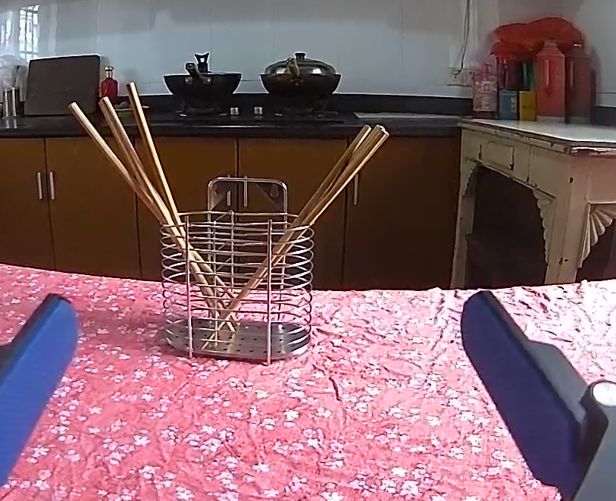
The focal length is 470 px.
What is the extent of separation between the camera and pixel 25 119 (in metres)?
1.839

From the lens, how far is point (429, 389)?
15.56 inches

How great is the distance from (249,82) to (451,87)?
0.945 m

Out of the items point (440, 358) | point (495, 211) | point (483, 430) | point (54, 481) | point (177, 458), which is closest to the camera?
point (54, 481)

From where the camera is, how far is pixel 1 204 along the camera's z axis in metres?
1.598

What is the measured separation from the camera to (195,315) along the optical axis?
519 mm

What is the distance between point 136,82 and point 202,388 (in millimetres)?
1976

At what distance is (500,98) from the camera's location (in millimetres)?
1876

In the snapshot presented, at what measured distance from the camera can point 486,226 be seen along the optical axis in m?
1.468

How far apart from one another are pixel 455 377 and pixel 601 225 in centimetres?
62.2

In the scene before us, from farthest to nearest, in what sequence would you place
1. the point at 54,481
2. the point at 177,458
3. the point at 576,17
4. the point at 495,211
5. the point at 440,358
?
the point at 576,17
the point at 495,211
the point at 440,358
the point at 177,458
the point at 54,481

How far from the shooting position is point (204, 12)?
1896mm

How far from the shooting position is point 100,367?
0.394 m

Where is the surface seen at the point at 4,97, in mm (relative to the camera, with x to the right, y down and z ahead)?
(-1544, -726, 1912)

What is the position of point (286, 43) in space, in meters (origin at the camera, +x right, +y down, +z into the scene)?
(-0.088, -0.925, 1.948)

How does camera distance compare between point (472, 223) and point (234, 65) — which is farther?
point (234, 65)

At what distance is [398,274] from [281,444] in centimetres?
141.2

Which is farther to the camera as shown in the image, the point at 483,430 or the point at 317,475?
the point at 483,430

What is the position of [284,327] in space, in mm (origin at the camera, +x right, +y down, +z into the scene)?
(-24, 82, 491)

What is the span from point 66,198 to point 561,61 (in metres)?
2.049

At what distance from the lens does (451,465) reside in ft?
0.980

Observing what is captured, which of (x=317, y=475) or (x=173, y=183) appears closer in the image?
(x=317, y=475)

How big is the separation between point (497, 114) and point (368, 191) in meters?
0.828
